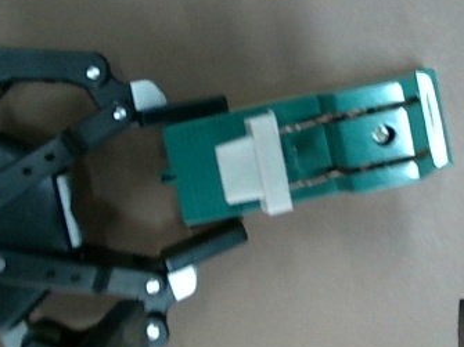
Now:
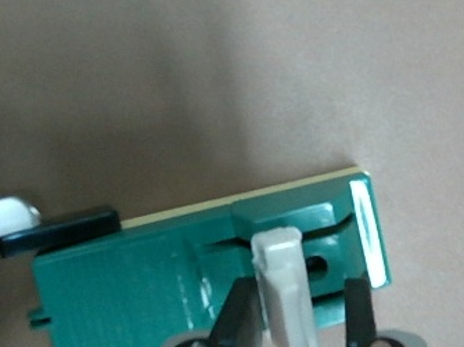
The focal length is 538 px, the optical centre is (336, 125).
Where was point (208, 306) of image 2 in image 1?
[299, 169]
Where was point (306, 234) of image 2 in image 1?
[378, 108]
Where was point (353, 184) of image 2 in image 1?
[419, 75]
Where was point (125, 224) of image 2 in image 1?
[231, 107]
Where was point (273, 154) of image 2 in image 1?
[352, 56]
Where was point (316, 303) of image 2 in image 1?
[386, 166]
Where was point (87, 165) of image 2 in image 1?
[200, 62]
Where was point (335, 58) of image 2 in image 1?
out of view
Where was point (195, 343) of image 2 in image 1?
on the gripper
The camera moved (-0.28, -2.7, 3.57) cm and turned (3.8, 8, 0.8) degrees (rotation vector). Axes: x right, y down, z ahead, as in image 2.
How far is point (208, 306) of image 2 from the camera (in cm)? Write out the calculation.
Match in image 1: (299, 169)
Lens distortion: small
With the camera's turn undone = (299, 169) rotated by (-3.8, -8, -0.8) degrees = (223, 208)
Parallax in y = 208 - 306 = -98 px
Pixels from centre = 208 - 125 = 83 px
Depth = (focal length · move down - pixels from centre · move ahead) / parallax = (538 · (-2.7) - 83 · 3.57) / (-98) = (-1452.6 - 296.31) / (-98) = -1748.91 / (-98) = 17.8 cm
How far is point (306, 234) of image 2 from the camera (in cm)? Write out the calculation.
Match in image 1: (378, 108)
Lens distortion: small
With the camera's turn undone = (378, 108) rotated by (-3.8, -8, -0.8) degrees = (303, 144)
Parallax in y = 144 - 234 = -90 px
Pixels from centre = 144 - 125 = 19 px
Depth = (focal length · move down - pixels from centre · move ahead) / parallax = (538 · (-2.7) - 19 · 3.57) / (-90) = (-1452.6 - 67.83) / (-90) = -1520.43 / (-90) = 16.9 cm
